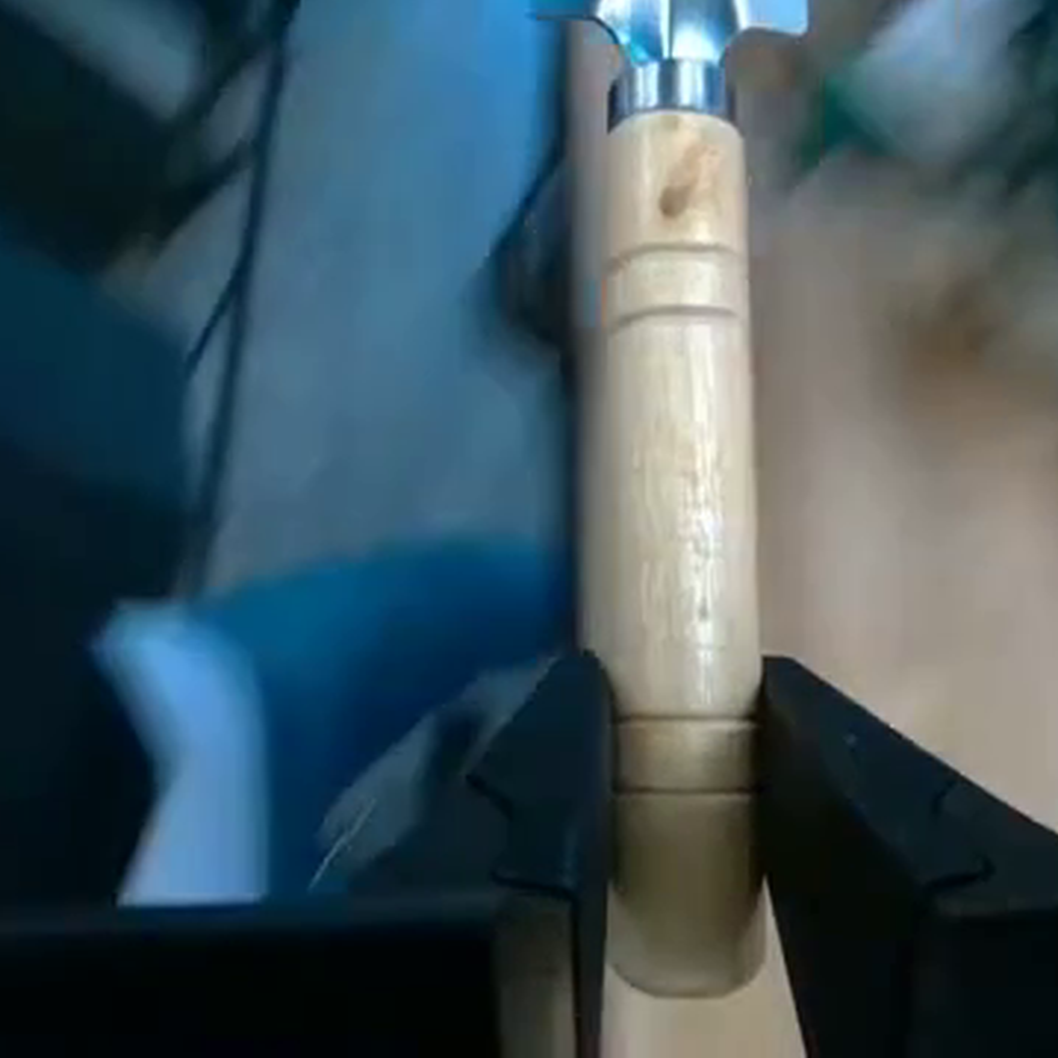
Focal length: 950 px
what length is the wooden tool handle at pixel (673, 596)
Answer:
I'd put the wooden tool handle at pixel (673, 596) at 92 millimeters.
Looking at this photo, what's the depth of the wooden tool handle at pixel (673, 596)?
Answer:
Close to 97 millimeters.
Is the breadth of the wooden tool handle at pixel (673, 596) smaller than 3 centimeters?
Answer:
Yep.
